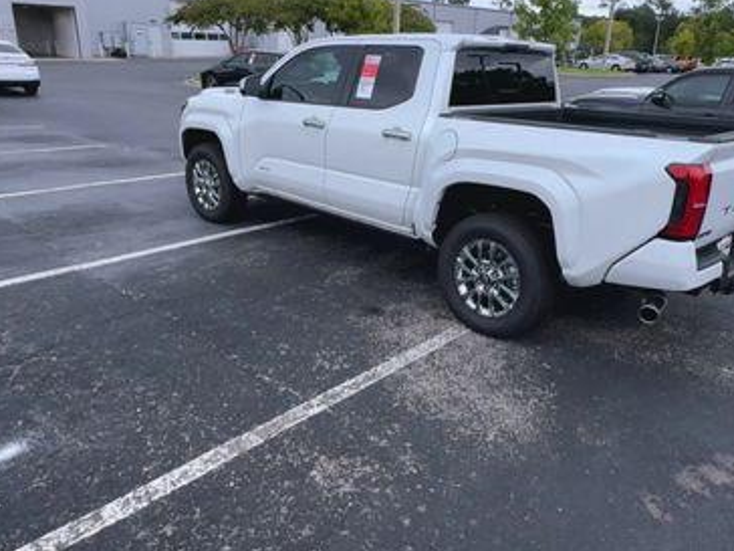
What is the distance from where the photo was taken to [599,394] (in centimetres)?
359

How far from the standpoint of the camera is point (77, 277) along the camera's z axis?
16.7 feet

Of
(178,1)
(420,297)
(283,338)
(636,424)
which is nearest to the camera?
(636,424)

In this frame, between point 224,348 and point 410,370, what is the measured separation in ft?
3.84

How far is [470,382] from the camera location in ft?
12.1

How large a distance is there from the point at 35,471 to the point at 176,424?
25.2 inches

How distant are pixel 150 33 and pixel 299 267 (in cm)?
5119

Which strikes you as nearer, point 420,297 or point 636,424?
point 636,424

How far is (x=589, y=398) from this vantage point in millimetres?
3547

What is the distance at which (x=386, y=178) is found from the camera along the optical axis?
4641 mm

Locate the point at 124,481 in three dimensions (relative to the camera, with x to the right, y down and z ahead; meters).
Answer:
(-1.06, 0.90, 2.80)

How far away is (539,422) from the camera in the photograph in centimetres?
331

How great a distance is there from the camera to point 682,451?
3.10 m

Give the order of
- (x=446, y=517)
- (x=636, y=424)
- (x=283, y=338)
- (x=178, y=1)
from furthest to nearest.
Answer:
(x=178, y=1), (x=283, y=338), (x=636, y=424), (x=446, y=517)

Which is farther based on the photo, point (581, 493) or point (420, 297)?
point (420, 297)

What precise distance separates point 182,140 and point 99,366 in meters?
3.57

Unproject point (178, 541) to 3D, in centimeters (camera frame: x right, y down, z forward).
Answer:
(-73, 104, 249)

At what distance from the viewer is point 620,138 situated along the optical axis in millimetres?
3371

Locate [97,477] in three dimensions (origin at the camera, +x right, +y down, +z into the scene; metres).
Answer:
(-1.18, 0.89, 2.82)

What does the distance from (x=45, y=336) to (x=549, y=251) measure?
3.27 meters

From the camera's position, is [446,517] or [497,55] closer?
[446,517]

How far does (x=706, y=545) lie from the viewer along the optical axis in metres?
2.51

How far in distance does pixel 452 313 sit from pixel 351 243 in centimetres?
178
